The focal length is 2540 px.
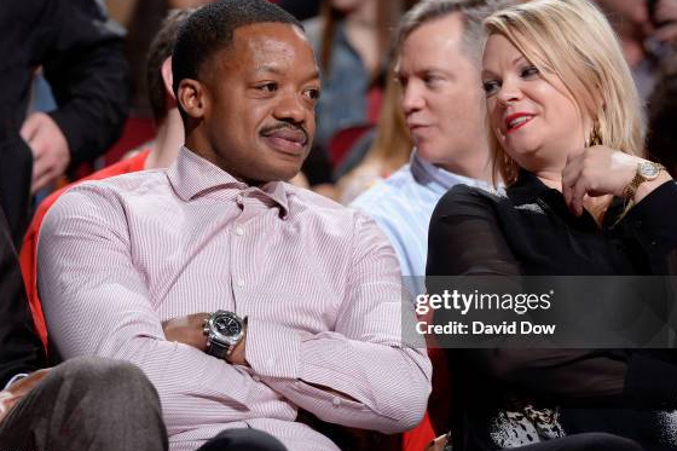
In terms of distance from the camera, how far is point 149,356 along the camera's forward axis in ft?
14.1

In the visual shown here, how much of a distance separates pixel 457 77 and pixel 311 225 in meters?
1.96

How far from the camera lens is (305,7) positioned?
393 inches

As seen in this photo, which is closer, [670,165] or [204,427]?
[204,427]

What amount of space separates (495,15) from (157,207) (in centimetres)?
86

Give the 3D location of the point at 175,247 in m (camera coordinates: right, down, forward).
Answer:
(-0.31, 0.04, 4.78)

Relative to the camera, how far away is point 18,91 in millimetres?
6417

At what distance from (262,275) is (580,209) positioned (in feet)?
2.03

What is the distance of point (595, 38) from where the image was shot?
5103 millimetres

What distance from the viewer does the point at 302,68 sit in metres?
5.06

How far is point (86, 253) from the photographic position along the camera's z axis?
15.1 feet

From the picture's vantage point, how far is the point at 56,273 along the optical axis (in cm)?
461

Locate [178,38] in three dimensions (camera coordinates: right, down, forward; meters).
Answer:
(-0.34, -0.39, 5.34)

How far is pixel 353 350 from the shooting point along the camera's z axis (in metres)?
4.52

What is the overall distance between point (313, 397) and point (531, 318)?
1.69ft

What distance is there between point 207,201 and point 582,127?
0.78 metres

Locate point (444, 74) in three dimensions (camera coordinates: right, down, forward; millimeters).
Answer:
(287, -410, 6903)

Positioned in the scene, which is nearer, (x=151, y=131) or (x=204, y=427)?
(x=204, y=427)

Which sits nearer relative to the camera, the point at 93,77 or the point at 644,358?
the point at 644,358

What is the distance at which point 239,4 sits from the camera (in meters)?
5.23

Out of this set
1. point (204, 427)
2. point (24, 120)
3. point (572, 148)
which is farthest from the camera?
point (24, 120)

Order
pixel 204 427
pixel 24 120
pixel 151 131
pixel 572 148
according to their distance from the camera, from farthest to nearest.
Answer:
pixel 151 131
pixel 24 120
pixel 572 148
pixel 204 427

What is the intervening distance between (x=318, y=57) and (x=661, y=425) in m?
5.20
